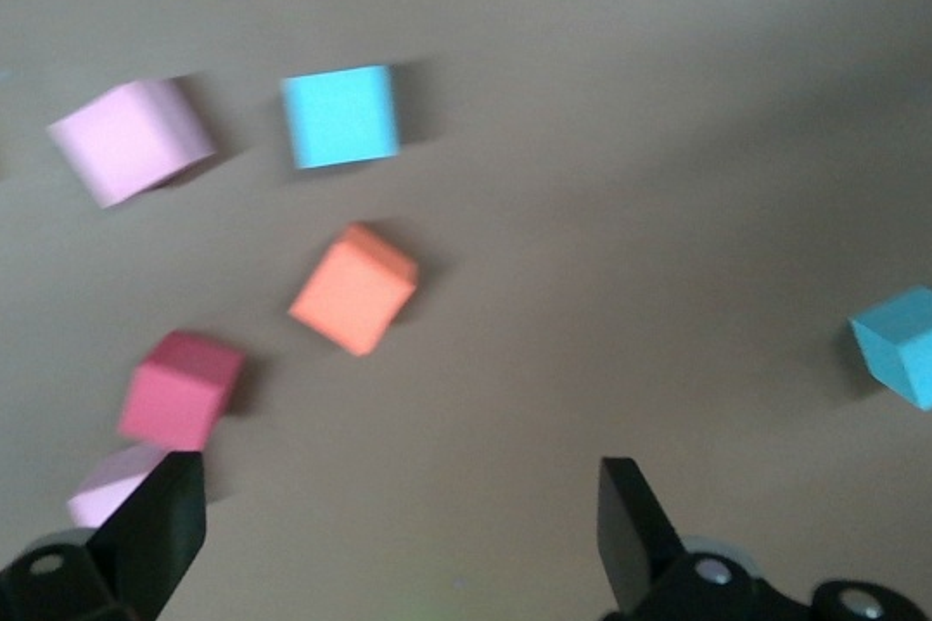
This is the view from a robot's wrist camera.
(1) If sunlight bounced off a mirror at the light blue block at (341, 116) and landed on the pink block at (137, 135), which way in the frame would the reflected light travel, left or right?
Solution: left
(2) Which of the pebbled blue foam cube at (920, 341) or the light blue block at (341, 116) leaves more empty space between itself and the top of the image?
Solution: the pebbled blue foam cube
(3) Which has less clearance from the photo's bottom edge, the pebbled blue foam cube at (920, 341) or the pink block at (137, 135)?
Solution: the pebbled blue foam cube
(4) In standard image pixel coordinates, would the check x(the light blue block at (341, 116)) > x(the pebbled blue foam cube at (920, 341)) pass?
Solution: no
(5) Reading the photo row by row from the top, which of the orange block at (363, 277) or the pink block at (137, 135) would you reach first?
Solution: the pink block
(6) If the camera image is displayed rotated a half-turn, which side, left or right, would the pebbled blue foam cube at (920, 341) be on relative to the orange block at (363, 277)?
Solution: left
